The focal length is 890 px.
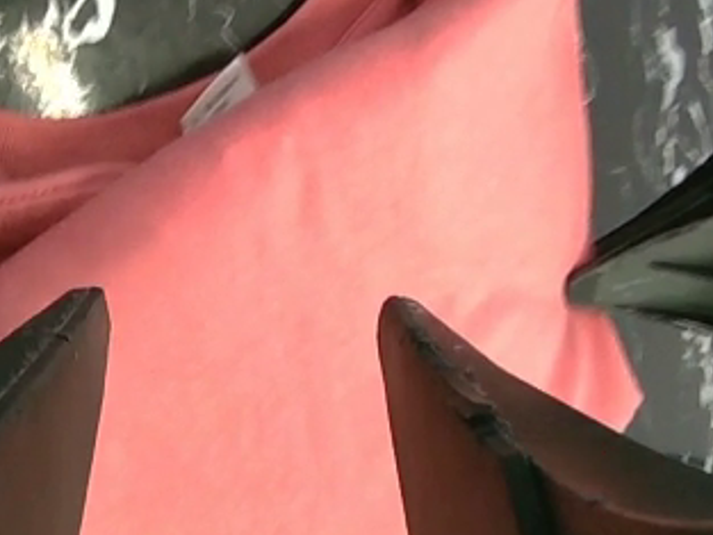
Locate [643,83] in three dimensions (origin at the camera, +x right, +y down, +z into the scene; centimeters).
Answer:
(13.6, -8.9, 43.7)

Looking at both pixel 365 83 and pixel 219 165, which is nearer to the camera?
pixel 219 165

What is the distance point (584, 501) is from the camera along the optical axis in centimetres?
6.7

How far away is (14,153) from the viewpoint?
0.596ft

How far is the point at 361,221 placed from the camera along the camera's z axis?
23.2 centimetres

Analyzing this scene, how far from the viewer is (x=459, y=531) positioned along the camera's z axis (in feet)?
0.33

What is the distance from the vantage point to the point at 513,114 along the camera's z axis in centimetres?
28.4

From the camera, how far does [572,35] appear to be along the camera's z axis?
0.31 m

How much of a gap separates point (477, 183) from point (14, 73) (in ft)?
0.47

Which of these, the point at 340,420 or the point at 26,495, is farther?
the point at 340,420

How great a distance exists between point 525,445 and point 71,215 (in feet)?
0.38

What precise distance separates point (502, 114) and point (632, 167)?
180mm

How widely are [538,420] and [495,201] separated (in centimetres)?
19.9

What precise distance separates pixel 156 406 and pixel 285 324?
4.2 cm

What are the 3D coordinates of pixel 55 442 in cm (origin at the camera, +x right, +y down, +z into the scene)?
(-3.8, 2.2, 11.0)

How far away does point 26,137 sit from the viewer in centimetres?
18.4

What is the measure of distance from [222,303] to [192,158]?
1.31 inches

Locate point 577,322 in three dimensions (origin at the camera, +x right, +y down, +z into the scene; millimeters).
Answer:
(86, 21, 365)

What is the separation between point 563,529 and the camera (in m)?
0.07

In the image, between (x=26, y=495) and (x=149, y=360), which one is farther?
(x=149, y=360)

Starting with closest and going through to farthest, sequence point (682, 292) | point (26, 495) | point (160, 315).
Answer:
point (26, 495) → point (160, 315) → point (682, 292)

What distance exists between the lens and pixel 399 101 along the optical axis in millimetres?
232

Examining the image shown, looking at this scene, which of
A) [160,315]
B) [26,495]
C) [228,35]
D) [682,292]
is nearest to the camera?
[26,495]
